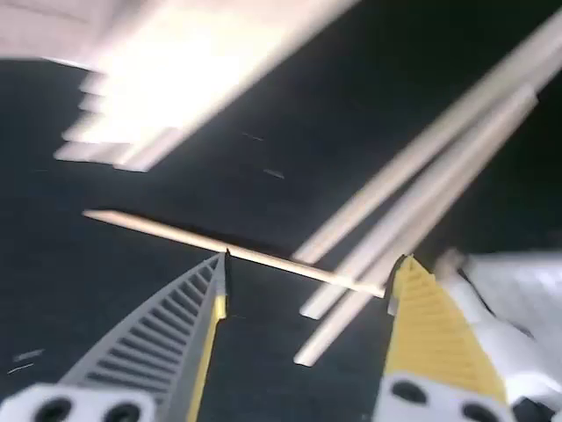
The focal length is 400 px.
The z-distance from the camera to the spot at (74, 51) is 24.4 centimeters.
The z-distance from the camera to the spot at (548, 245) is 21.7 centimeters.
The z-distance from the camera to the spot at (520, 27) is 19.2 centimeters.
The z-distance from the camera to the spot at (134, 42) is 23.4 centimeters.
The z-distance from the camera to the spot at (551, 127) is 20.1 centimeters.
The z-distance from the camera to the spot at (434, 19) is 20.0 centimeters.
